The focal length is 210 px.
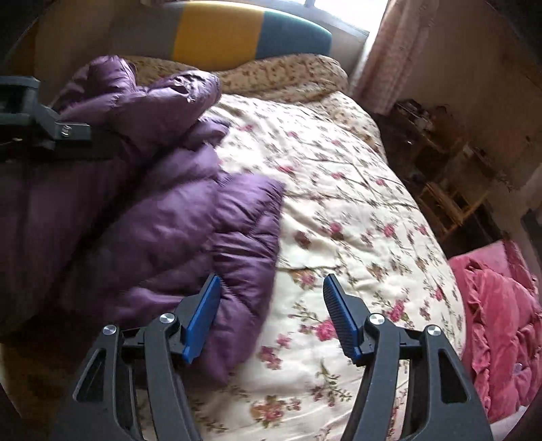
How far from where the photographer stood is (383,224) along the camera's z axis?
0.267m

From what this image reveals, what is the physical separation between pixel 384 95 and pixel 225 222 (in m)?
1.352

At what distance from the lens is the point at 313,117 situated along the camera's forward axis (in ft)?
1.923

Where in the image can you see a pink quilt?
[501, 319]

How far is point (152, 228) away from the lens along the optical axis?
0.107 metres

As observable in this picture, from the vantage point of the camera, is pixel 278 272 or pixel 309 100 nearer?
pixel 278 272

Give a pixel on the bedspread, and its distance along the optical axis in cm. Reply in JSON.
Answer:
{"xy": [338, 189], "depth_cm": 28.4}

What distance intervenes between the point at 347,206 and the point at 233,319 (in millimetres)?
214

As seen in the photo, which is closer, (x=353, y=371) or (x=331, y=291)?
(x=331, y=291)

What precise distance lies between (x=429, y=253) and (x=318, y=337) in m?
0.246

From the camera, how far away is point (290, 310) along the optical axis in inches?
6.41

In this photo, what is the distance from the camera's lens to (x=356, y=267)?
210mm

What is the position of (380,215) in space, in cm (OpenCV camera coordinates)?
(16.2, -1.8, 27.7)

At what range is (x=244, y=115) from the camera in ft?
1.133

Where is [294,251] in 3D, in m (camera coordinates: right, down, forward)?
(0.024, 0.024, 0.202)

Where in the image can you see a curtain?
(389, 54)

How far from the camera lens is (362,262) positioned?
0.216 metres

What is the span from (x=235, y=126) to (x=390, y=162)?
1380mm

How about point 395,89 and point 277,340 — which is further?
point 395,89

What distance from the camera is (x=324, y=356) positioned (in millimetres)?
139
